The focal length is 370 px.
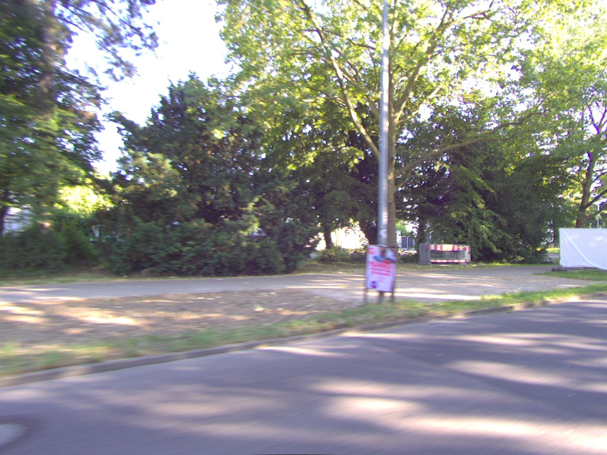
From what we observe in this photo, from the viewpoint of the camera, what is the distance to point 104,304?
853cm

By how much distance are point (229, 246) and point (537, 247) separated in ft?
71.3

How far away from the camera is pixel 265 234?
1528 centimetres

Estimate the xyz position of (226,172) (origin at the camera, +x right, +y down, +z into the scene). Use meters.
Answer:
(-3.18, -2.18, 15.36)

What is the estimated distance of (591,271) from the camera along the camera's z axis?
17279 mm

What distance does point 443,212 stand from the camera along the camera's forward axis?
26.5 metres

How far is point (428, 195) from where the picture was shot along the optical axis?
22.7m

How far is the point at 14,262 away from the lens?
12186 mm

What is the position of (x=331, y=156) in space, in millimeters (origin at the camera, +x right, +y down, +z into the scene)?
(1550, -3782, 20597)

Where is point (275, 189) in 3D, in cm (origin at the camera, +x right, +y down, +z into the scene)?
(-106, -140, 1424)

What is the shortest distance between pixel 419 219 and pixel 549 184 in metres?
12.5

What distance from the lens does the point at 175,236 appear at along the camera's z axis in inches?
546

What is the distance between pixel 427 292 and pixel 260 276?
5.97m

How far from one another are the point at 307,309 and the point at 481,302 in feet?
13.8

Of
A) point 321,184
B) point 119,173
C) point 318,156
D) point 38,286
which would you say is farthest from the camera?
point 318,156

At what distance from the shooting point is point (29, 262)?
12.5m

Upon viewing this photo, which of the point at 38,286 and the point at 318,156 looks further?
the point at 318,156

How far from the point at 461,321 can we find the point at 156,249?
31.8 feet

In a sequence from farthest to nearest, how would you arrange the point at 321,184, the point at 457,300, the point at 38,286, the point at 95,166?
the point at 321,184 > the point at 95,166 > the point at 38,286 > the point at 457,300

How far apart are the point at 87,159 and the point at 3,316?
399 inches

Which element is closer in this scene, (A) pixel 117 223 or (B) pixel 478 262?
(A) pixel 117 223

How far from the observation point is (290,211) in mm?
14869

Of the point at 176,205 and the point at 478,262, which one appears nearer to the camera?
the point at 176,205
